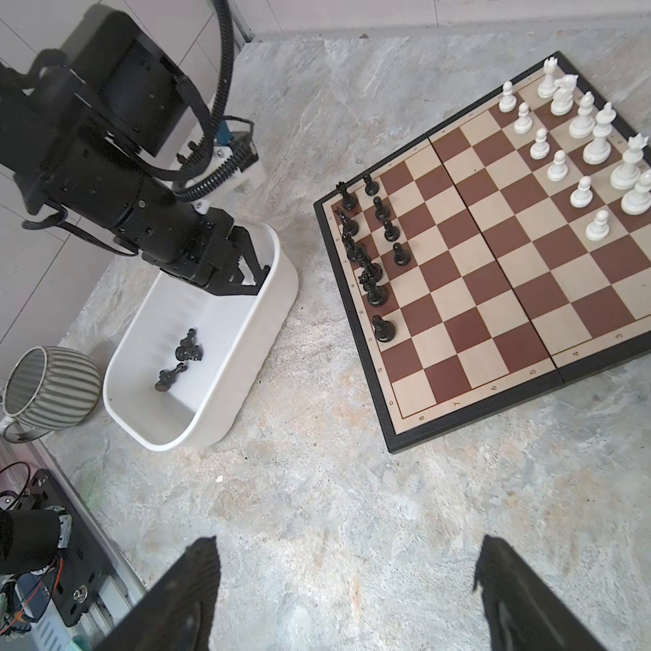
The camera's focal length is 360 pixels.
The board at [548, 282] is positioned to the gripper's right.
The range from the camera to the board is 304 mm.
